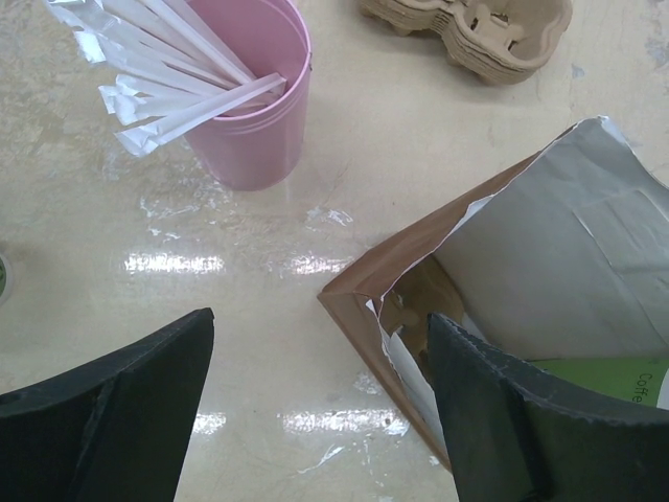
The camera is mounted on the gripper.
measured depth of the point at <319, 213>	40.6 centimetres
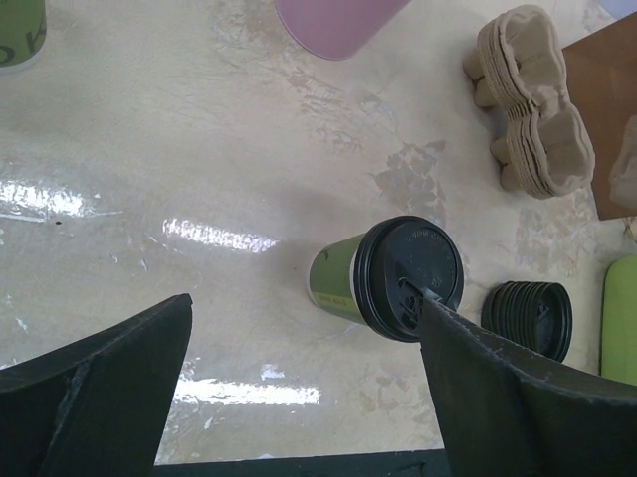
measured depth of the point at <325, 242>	36.4 centimetres
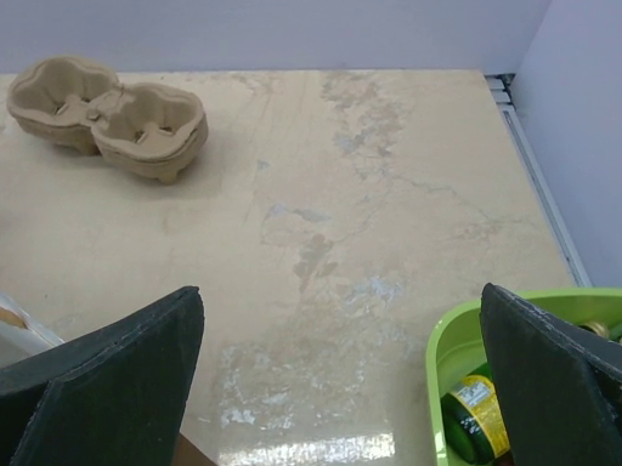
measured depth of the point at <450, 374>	44.6 centimetres
